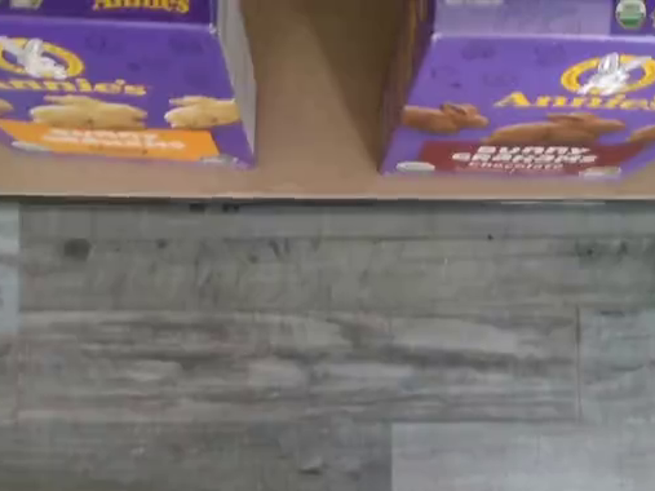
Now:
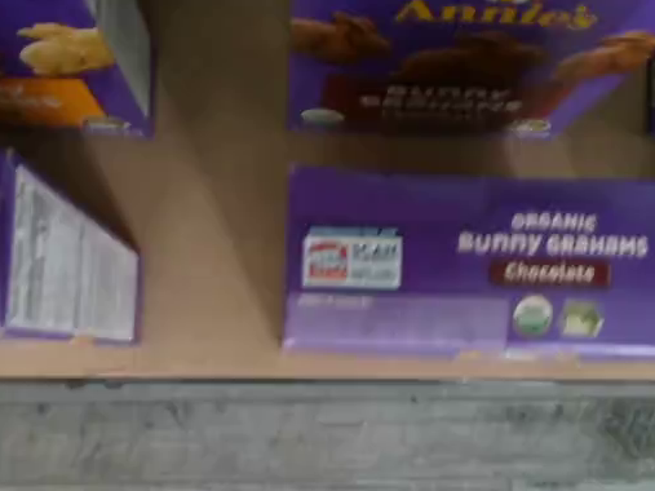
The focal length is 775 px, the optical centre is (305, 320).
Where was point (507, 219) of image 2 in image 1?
out of view
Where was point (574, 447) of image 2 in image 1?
[636, 280]
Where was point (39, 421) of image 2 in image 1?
[159, 256]
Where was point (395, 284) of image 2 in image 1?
out of view
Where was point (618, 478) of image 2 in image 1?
out of view
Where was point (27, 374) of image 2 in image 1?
[160, 193]
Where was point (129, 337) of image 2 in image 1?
[252, 150]
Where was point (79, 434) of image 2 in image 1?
[193, 267]
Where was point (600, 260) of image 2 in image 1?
out of view
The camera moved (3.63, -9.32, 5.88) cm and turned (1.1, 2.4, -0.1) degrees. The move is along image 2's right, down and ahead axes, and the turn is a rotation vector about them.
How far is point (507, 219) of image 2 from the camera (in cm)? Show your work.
In image 1: out of view, so can't triangulate
Depth ≈ 20.1 cm
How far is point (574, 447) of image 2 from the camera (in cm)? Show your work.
In image 1: (636, 280)
Lens distortion: small
With the camera's turn undone = (636, 280) rotated by (-1.1, -2.4, 0.1) degrees = (598, 296)
Disparity in y = 296 − 447 = -151 px
Pixels from centre = 296 − 320 = -24 px
Depth = (focal length × move down − pixels from centre × move ahead) / disparity = (775 × (-9.32) − (-24) × 5.88) / (-151) = (-7223 − (-141.12)) / (-151) = -7081.88 / (-151) = 46.9 cm
